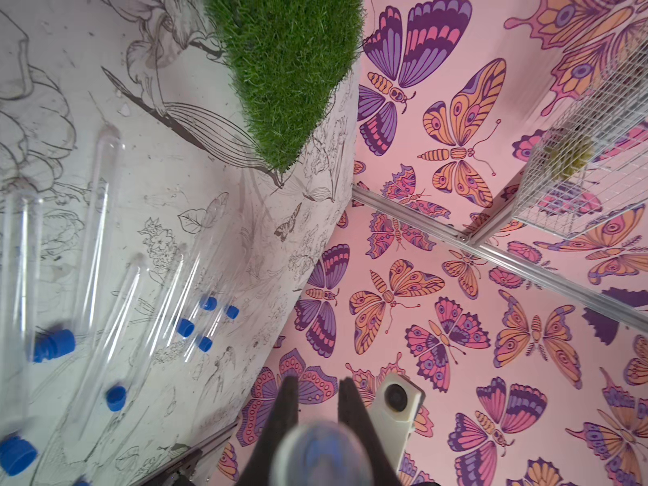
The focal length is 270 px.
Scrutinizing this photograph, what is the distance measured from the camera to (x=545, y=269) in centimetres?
79.6

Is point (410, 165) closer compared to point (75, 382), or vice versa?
point (75, 382)

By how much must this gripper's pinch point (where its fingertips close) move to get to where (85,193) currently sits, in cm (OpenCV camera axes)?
(-14.8, -7.8, 7.2)

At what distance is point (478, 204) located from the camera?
28.53 inches

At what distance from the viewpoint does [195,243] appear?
0.917ft

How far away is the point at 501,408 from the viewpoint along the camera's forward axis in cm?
71.5

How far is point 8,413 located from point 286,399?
23.1cm

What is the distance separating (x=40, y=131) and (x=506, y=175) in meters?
0.733

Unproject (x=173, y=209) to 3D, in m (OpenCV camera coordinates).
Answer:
(-0.132, -0.028, 0.238)

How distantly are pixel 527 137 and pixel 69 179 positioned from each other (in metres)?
0.662

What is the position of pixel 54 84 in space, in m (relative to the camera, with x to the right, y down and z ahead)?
(-0.136, -0.075, 0.134)

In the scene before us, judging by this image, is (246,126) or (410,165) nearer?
(246,126)

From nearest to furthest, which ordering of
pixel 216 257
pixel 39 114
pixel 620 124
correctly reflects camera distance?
pixel 39 114 → pixel 216 257 → pixel 620 124

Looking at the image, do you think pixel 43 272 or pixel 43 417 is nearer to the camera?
pixel 43 272

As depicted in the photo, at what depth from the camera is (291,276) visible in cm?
65.2

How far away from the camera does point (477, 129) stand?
54.8 centimetres

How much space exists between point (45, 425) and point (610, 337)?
1134mm

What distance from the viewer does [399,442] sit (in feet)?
0.824

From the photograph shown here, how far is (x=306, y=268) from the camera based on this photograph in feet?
2.469

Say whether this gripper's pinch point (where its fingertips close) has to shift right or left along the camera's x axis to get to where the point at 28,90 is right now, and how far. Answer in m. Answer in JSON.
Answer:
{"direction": "left", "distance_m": 0.140}

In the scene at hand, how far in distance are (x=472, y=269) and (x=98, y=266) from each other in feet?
2.924

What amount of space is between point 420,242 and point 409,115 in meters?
0.402

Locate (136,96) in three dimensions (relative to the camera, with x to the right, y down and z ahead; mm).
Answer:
(-121, -88, 172)

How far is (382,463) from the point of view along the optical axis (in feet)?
0.201

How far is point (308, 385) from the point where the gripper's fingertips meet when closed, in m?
0.740

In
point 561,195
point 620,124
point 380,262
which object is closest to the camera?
point 620,124

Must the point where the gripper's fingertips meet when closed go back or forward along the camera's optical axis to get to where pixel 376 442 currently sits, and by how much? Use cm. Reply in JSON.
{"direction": "back", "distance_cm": 2.9}
